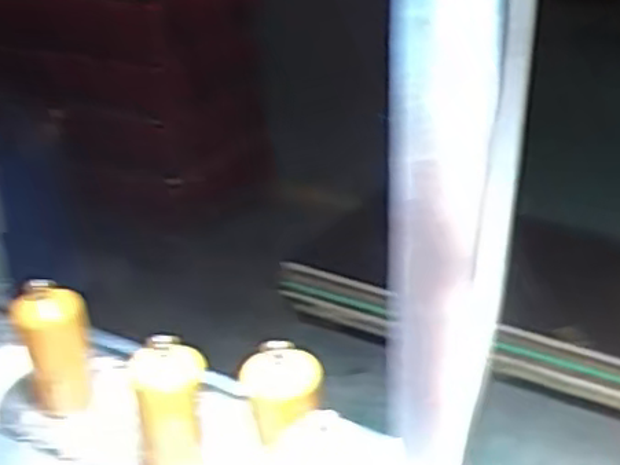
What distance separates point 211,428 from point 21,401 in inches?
9.84

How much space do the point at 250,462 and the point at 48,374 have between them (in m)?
0.296

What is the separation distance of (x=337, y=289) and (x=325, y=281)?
0.130 feet

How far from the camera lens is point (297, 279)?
90.75 inches

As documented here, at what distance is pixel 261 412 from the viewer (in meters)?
0.958

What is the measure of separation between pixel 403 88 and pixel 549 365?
1.793 m

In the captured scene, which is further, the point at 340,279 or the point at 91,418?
the point at 340,279

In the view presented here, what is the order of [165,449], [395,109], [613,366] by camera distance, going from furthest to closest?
[613,366]
[165,449]
[395,109]

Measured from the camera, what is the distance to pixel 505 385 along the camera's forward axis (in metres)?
2.184

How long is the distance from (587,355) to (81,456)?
133.3cm

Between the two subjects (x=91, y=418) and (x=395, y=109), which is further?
(x=91, y=418)

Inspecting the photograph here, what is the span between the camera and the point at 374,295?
7.192 feet

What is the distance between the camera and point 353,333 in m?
2.273

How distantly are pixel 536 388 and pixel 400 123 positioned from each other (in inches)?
71.38

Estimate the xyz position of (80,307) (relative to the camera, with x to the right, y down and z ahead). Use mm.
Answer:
(-294, 96, 1107)

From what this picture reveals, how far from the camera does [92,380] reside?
1.226 metres

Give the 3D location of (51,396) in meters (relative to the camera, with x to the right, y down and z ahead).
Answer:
(-0.347, 0.221, 1.166)

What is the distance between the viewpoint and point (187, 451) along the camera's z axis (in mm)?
1146

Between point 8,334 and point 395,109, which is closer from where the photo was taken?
point 395,109

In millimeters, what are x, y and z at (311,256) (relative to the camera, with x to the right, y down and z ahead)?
(4, 70, 2509)

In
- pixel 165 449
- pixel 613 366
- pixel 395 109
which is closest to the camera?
pixel 395 109

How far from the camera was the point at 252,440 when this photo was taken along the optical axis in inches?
46.26

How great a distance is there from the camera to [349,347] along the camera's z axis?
7.465 ft
